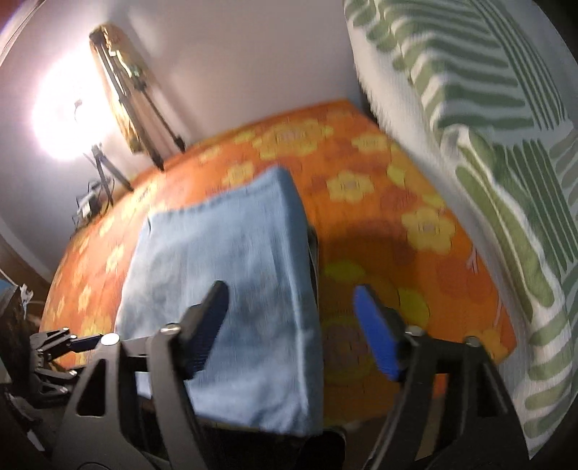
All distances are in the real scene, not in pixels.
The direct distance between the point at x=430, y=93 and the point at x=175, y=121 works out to 623 millimeters.
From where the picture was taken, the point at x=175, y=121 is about 527 millimeters away.
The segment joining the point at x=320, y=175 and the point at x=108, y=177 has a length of 686 millimeters.
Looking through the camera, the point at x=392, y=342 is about 68 millimeters away.
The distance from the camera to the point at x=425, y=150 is 304 millimeters.
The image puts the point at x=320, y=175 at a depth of 328 millimeters.
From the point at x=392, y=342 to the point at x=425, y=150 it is 347 millimeters.
